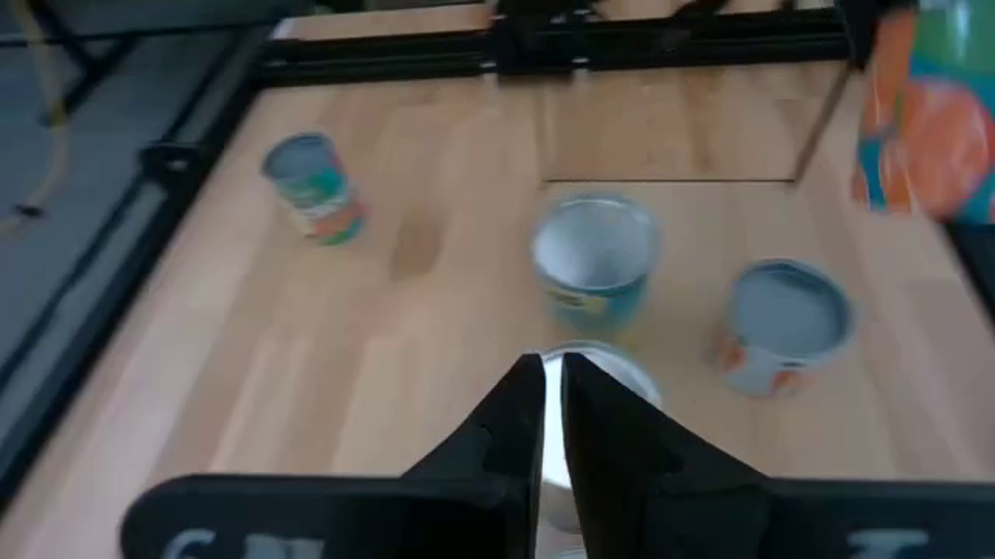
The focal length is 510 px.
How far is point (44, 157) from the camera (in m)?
2.321
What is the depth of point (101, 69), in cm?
271.9
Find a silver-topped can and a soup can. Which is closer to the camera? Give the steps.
Silver-topped can: at (302, 163), depth ≈ 44.3 cm
Soup can: at (789, 320), depth ≈ 27.9 cm
Comparison: 27.9 < 44.3
Answer: soup can
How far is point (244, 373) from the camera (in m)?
0.417
